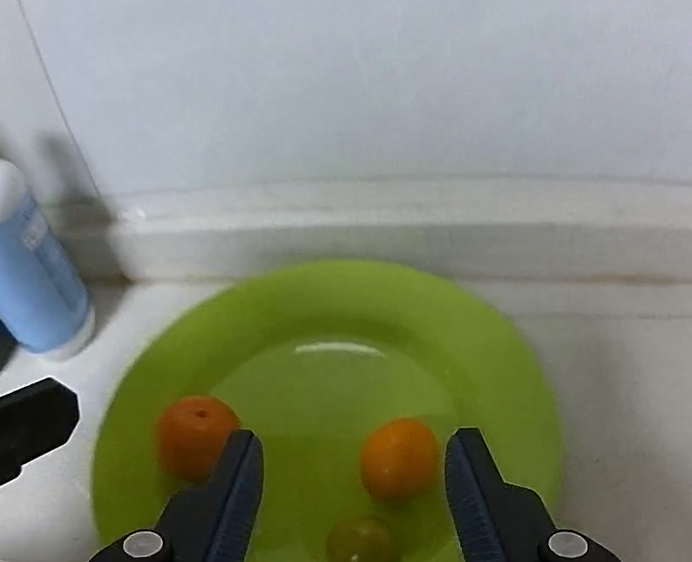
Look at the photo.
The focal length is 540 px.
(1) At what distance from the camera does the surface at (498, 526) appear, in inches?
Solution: 3.1
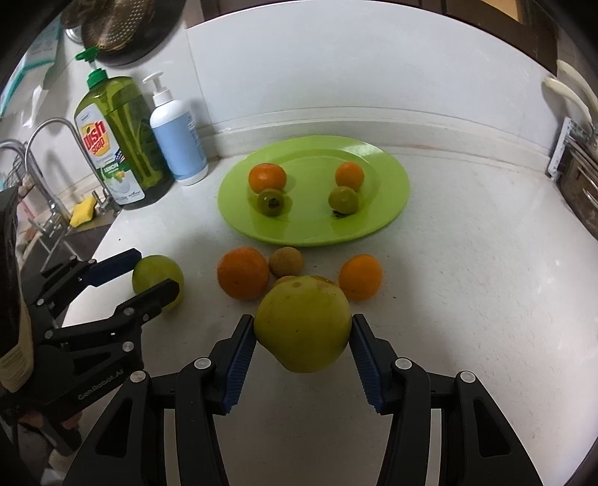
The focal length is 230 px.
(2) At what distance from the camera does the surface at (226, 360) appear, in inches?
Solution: 3.0
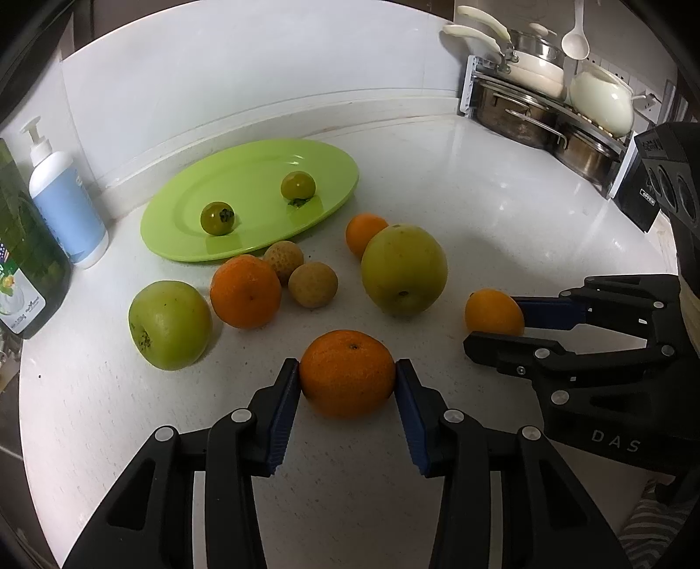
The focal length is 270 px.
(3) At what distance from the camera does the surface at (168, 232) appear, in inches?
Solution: 7.6
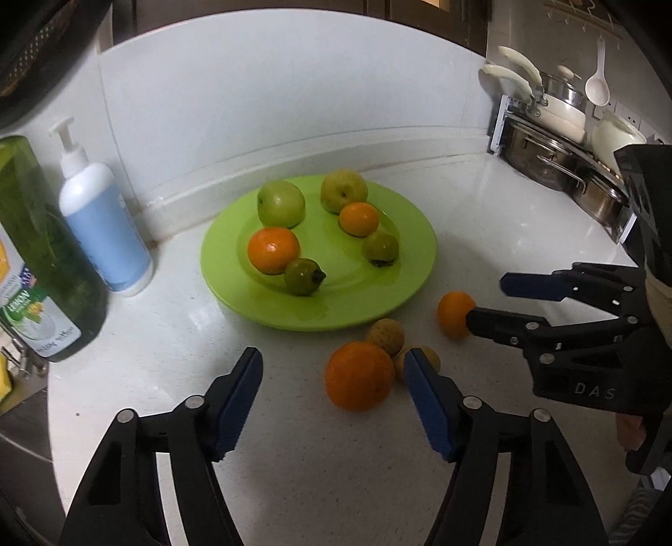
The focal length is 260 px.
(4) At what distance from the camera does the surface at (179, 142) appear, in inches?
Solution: 8.4
